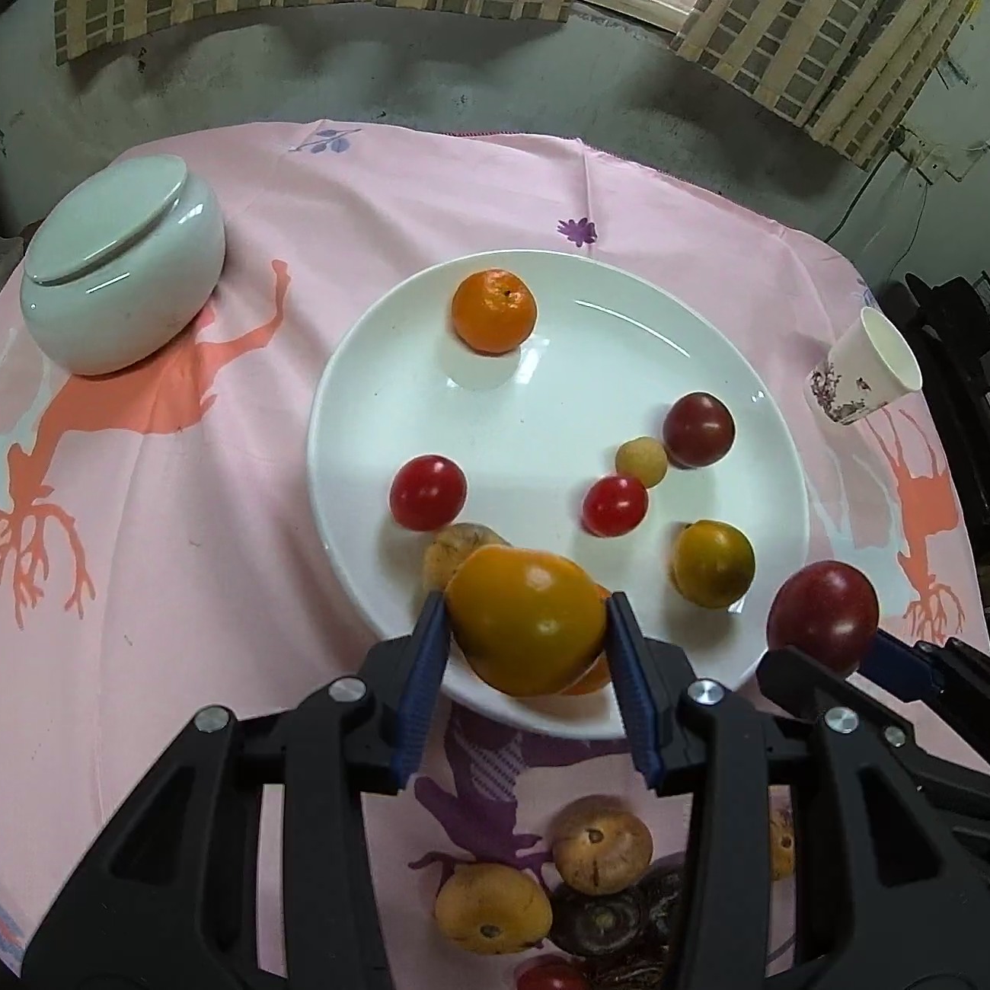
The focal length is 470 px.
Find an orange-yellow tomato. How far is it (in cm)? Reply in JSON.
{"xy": [526, 613], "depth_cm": 10.5}
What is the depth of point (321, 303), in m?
0.229
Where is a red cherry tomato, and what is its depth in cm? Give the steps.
Location: (429, 486)
Edge pixels: (390, 493), (466, 493)
Size in pixels = 466 - 390 = 76 px
True size ≈ 3.1 cm
Depth = focal length × true size / size in pixels = 470 × 3.1 / 76 = 19.2 cm
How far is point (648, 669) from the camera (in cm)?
8.7
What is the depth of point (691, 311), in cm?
26.9
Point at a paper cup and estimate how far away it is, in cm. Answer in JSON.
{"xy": [869, 365], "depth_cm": 25.1}
